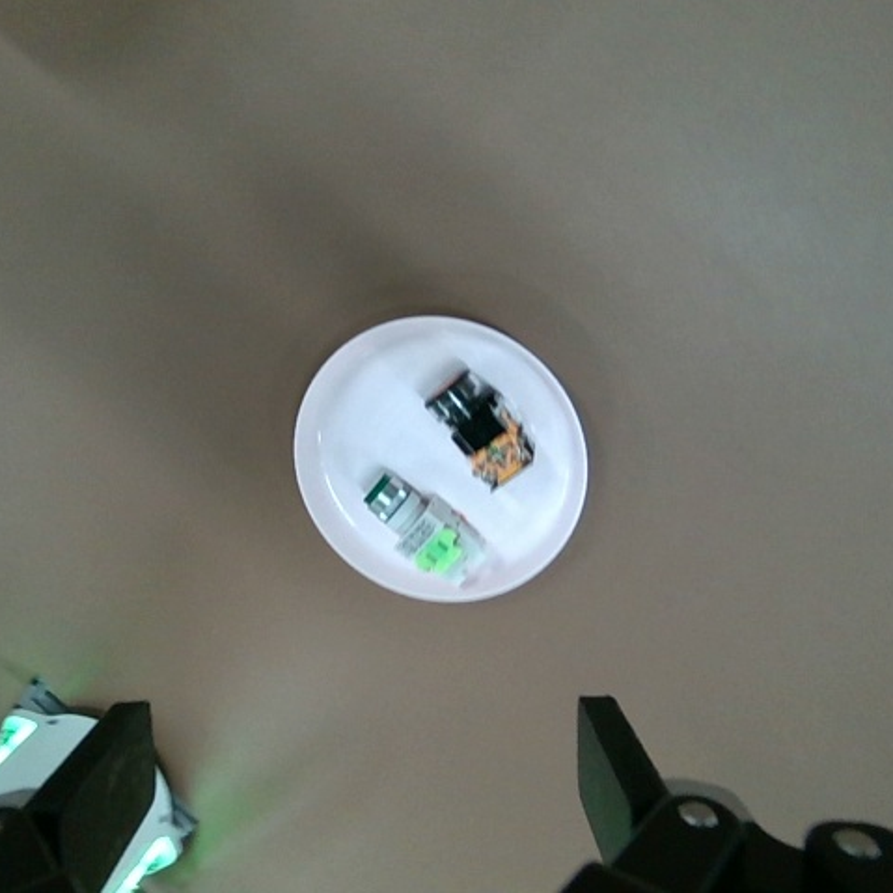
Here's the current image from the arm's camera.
How far back from the lens is the white plate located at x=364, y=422 in m? Number only. 0.461
What two moves in the plane at right angles to the fingers would put the TCP in line with the white plate in m? Number only. Positive means right and up. -0.017, +0.042
